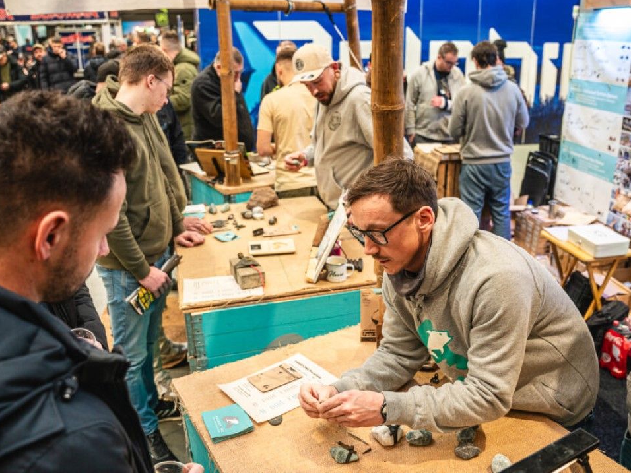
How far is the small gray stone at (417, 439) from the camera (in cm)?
172.6
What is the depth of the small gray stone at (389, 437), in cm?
174.1
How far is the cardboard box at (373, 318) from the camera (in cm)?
230.9
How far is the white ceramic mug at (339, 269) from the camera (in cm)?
302.9
